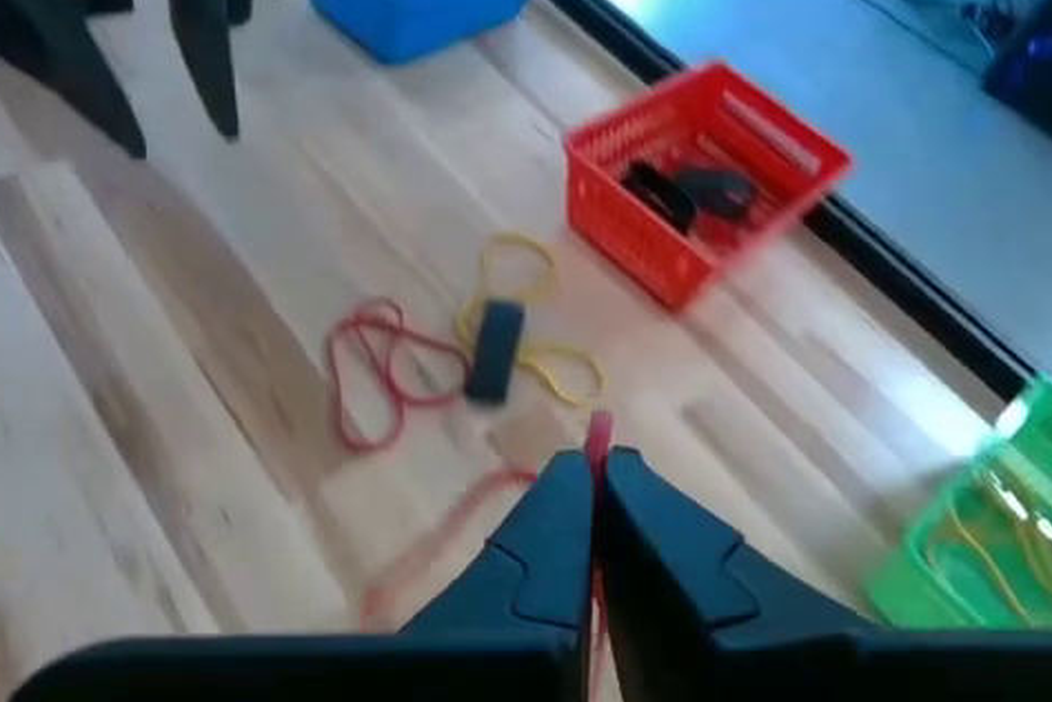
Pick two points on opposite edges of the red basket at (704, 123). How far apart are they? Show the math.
Physical size ≈ 12.0 cm
Opposite edges: (627, 106), (762, 241)
Size in pixels = √((762 − 627)² + (241 − 106)²) = 191 px
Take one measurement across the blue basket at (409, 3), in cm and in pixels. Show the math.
Physical size ≈ 13.8 cm
Opposite edges: (320, 11), (518, 11)
Size in pixels = 518 − 320 = 198 px
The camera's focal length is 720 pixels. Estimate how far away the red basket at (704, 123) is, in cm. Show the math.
Depth = focal length × physical size ÷ size in pixels = 720 × 12.0 ÷ 191 = 45.2 cm
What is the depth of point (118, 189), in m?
0.369
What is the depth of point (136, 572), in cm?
27.0
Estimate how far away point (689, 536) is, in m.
0.075
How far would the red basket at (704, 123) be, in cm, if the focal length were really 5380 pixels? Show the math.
Depth = focal length × physical size ÷ size in pixels = 5380 × 12.0 ÷ 191 = 338.0 cm
